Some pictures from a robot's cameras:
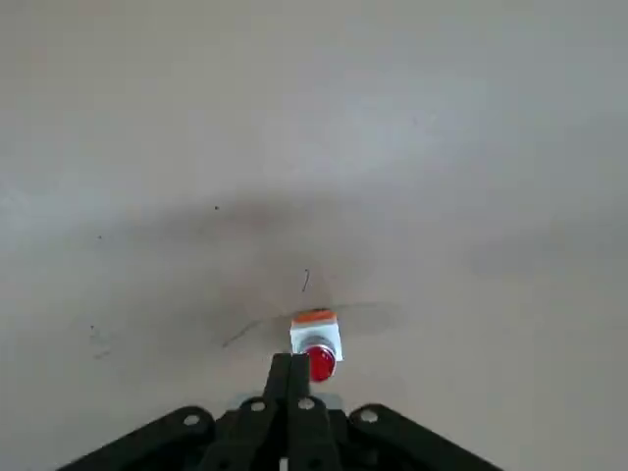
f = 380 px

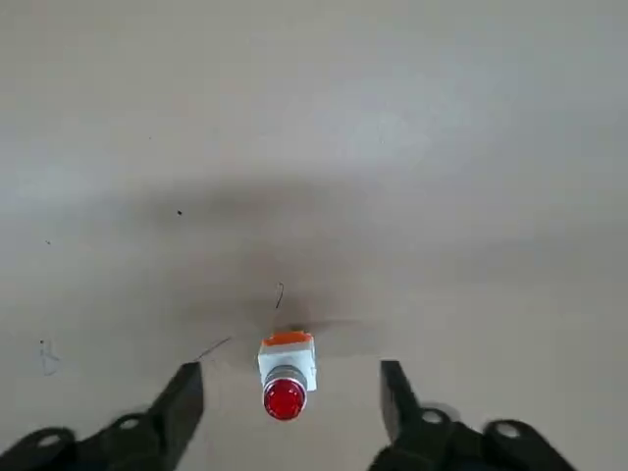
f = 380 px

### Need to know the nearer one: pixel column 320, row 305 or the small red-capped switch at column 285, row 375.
small red-capped switch at column 285, row 375

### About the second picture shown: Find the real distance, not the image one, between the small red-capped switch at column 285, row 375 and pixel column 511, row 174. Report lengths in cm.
21.5

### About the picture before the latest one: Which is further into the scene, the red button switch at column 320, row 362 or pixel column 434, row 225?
pixel column 434, row 225

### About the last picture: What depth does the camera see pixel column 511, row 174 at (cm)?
27.9

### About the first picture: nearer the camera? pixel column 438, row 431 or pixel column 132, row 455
pixel column 132, row 455

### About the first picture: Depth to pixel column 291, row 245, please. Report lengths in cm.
32.1

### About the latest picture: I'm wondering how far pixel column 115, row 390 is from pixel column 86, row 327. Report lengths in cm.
5.8

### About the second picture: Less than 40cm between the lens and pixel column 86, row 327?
Yes

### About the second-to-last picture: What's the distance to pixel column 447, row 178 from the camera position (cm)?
31.3

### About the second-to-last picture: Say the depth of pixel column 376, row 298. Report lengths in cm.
32.9

